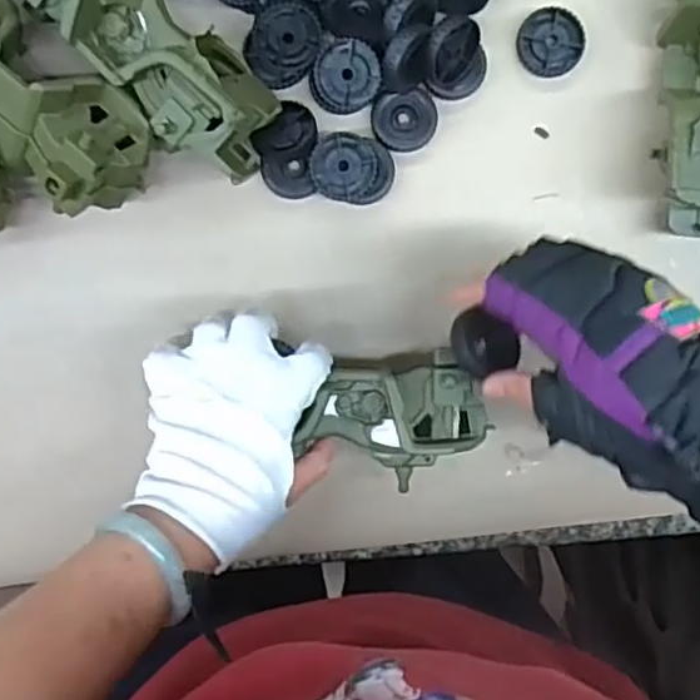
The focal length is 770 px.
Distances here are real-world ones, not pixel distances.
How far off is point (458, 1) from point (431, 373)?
0.794ft

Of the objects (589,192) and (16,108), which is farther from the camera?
(589,192)

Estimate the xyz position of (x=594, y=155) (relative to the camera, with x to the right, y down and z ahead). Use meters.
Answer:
(0.168, -0.134, 0.523)

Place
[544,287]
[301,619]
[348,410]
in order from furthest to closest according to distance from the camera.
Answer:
[348,410]
[301,619]
[544,287]

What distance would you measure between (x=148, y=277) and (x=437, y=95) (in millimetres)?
239

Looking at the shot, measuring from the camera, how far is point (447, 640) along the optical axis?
1.310ft

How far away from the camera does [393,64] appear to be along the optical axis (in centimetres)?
47.1

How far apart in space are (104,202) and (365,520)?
11.10 inches

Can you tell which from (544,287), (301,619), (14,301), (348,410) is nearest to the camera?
(544,287)

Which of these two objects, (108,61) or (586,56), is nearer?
(108,61)

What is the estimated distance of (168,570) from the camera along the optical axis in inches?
15.60

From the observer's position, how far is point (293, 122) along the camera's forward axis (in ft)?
1.66

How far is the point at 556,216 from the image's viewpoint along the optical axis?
537 millimetres

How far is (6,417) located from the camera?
564 millimetres

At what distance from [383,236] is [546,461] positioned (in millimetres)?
198

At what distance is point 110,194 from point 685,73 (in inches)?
15.21

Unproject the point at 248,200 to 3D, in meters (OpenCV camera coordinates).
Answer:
(-0.071, -0.104, 0.535)

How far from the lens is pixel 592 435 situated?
0.38 meters

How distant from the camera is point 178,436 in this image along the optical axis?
1.437 ft

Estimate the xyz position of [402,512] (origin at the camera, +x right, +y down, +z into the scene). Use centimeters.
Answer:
(3.8, 11.7, 55.9)

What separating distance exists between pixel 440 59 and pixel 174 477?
0.30 meters

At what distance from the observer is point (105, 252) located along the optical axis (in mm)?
541

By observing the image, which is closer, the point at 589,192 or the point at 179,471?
the point at 179,471
